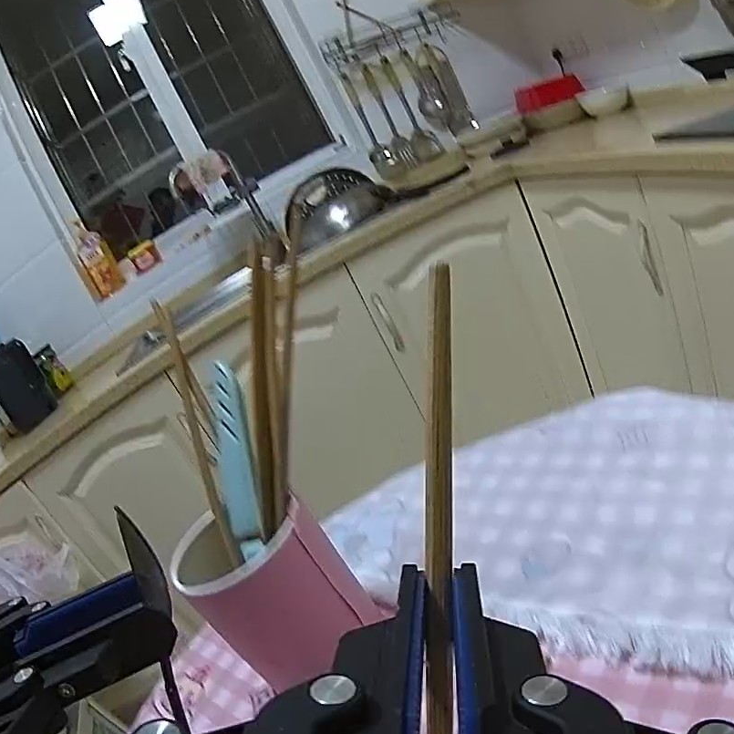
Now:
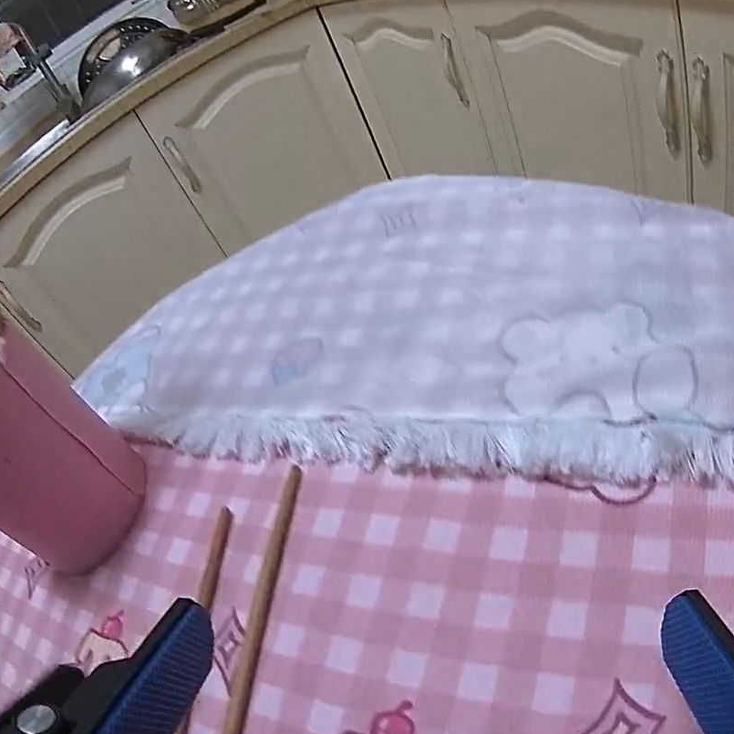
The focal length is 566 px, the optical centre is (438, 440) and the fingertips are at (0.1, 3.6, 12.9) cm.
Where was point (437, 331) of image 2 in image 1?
[671, 548]
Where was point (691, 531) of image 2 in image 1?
out of view
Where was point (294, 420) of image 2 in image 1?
[547, 615]
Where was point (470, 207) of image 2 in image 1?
[695, 431]
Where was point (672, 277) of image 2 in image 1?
out of view
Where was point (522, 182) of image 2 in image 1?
out of view
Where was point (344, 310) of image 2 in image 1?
[589, 518]
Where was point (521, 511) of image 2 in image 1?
out of view
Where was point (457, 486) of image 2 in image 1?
[687, 685]
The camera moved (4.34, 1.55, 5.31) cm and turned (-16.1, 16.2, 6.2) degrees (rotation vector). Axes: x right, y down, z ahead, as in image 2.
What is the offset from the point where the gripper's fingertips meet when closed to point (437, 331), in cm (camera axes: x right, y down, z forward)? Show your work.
Same point in image 1: (671, 548)
Lens distortion: too large to triangulate
Depth ~ 25.5 cm
Right of the camera = (x - centre x) * depth / focal length = (437 - 438) * 25.5 / 566 = 0.0 cm
Down from the camera = (y - centre y) * depth / focal length = (331 - 440) * 25.5 / 566 = -4.9 cm
From the fingertips = (right, down, depth) - fingertips = (0.0, -4.9, 25.5) - (0.1, 3.6, 12.9) = (-0.1, -8.5, 12.6) cm
Is that point where the fingertips would close? no
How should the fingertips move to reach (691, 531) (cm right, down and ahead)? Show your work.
Same point in image 1: out of view, so can't triangulate
Depth ~ 17.1 cm
Right of the camera ~ 8.3 cm
Down from the camera ~ 3.0 cm
From the fingertips = (right, down, depth) - fingertips = (8.3, 3.0, 17.1) - (0.1, 3.6, 12.9) = (8.2, -0.6, 4.2) cm
Is that point where the fingertips would close? no
